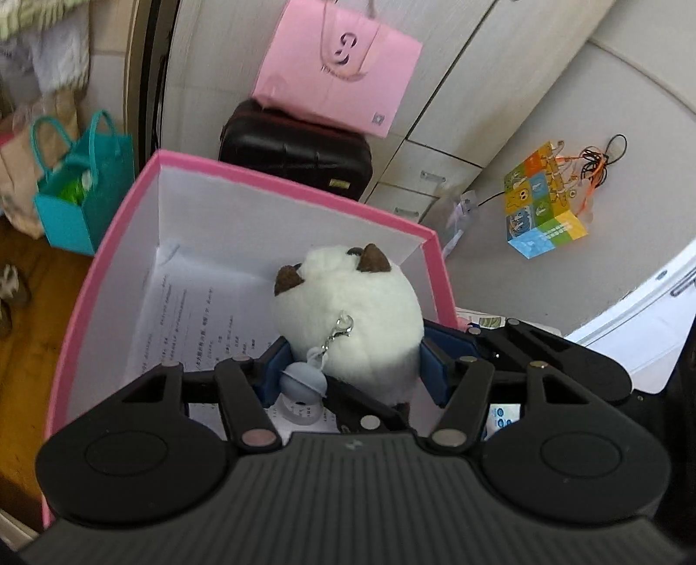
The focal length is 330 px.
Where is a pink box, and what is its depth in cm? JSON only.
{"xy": [268, 182], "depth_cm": 19.4}
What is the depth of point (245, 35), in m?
0.579
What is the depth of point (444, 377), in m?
0.107
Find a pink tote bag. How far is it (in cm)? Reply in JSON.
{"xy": [339, 65], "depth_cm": 59.0}
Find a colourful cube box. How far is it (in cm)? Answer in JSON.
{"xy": [544, 200], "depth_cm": 69.1}
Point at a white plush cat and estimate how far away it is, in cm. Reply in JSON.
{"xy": [353, 313], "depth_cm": 12.8}
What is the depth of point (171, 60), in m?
0.580
